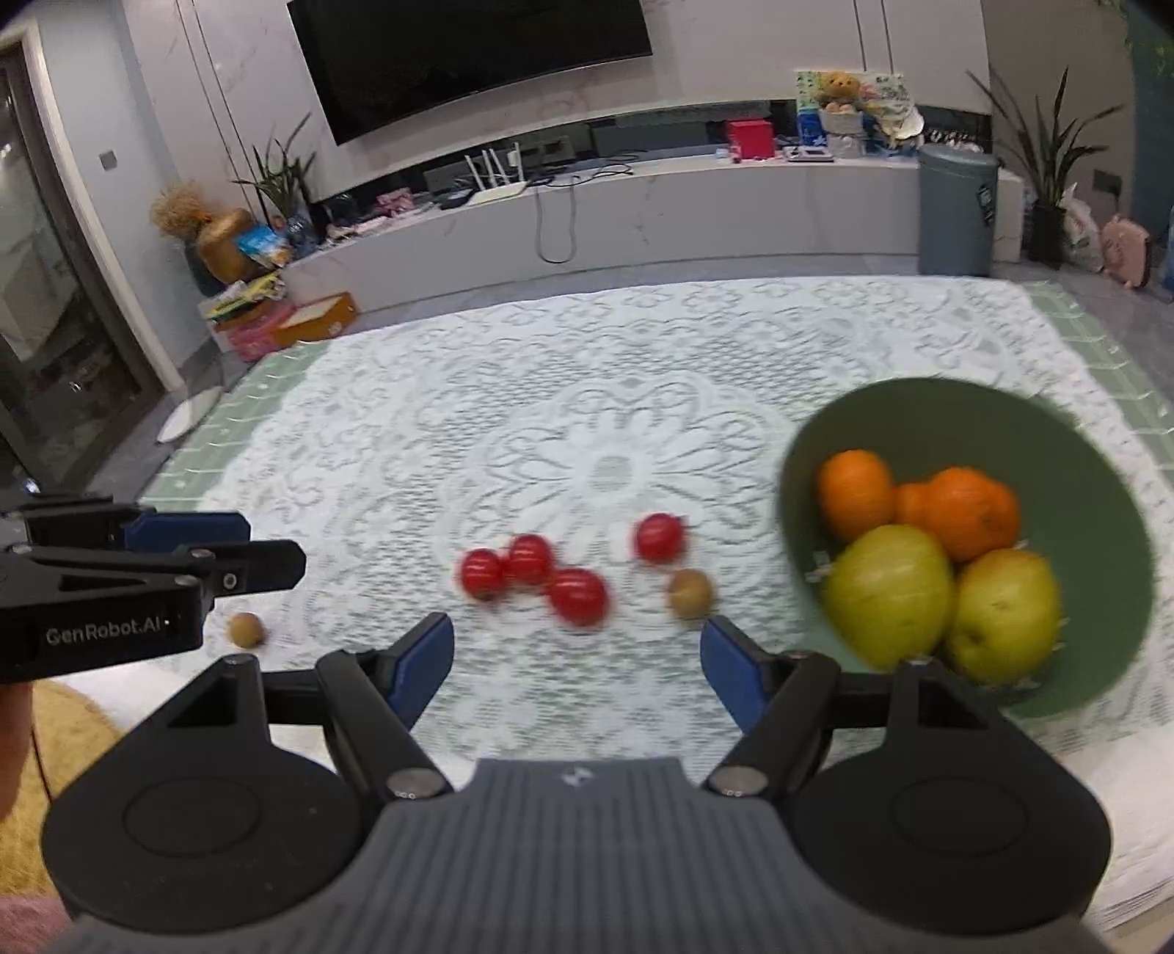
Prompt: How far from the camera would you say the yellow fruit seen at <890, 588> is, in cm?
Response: Roughly 20.0 cm.

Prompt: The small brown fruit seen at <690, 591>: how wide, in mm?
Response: Roughly 24 mm.

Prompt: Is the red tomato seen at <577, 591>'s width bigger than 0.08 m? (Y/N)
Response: N.

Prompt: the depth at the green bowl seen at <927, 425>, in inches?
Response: Roughly 10.2 in.

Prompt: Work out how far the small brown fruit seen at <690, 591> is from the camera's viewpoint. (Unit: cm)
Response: Roughly 27.2 cm.

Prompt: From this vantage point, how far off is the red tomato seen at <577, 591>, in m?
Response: Roughly 0.287 m.

